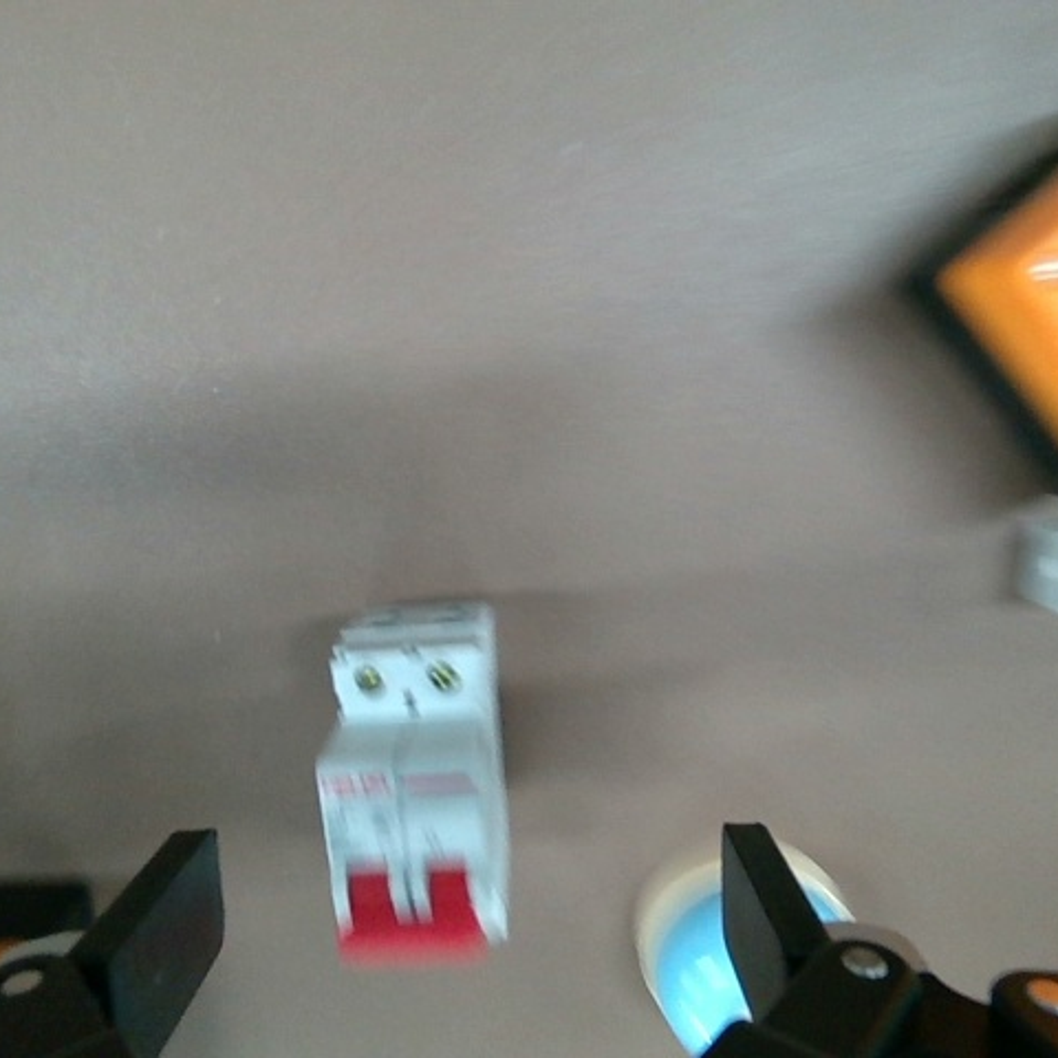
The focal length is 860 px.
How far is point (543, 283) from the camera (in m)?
0.220
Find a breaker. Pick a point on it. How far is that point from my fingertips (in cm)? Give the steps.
Where the fingertips would meet: pixel (471, 843), depth ≈ 16.4 cm
Breaker: pixel (413, 796), depth ≈ 18.6 cm
Forward = object depth − fingertip depth = 18.6 − 16.4 = 2.2 cm
Right of the fingertips ≈ -1.4 cm
Down from the fingertips ≈ -0.2 cm
Straight-line distance = √(forward² + right² + down²) = √(2.2² + (-1.4)² + (-0.2)²) = 2.6 cm
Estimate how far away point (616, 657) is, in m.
0.244
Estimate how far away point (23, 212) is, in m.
0.218
